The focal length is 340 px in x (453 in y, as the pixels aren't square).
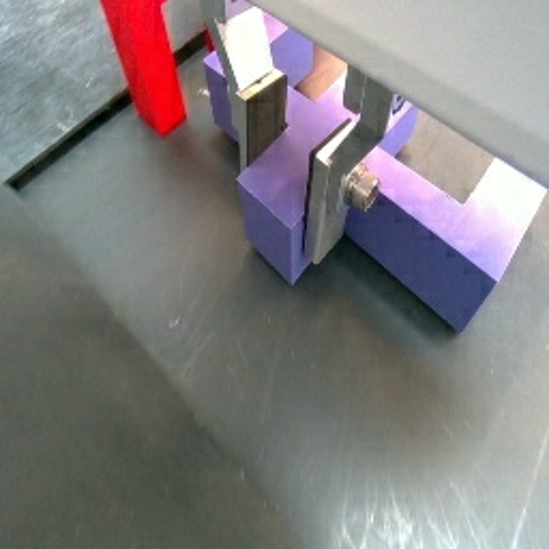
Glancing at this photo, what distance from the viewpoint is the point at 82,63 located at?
0.686 ft

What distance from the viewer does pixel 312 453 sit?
0.398ft

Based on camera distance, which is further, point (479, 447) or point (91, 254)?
point (91, 254)

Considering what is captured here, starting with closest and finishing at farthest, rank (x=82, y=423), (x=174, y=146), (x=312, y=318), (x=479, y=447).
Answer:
1. (x=82, y=423)
2. (x=479, y=447)
3. (x=312, y=318)
4. (x=174, y=146)

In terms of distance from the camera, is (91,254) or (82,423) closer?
(82,423)

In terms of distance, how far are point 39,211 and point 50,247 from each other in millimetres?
43

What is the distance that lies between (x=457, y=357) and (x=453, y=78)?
100 millimetres

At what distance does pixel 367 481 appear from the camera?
0.116 metres

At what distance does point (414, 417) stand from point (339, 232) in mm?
67

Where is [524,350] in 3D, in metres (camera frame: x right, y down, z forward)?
(0.103, 0.022, 0.133)

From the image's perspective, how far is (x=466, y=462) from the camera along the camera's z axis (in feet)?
0.382

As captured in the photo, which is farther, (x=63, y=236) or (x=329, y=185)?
(x=63, y=236)

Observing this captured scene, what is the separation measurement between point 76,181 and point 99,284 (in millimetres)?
65

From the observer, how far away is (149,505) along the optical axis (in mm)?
86

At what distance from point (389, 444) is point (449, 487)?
0.83 inches

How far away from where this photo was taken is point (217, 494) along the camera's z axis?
10.0 centimetres

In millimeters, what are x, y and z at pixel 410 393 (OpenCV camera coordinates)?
(55, 34, 128)

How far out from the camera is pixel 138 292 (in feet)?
0.518

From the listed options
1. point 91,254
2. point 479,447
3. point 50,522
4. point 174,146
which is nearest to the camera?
point 50,522

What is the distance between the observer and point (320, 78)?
226mm

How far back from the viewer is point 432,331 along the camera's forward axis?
13.9 cm

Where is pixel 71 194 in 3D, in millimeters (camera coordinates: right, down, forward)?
(-113, -36, 192)
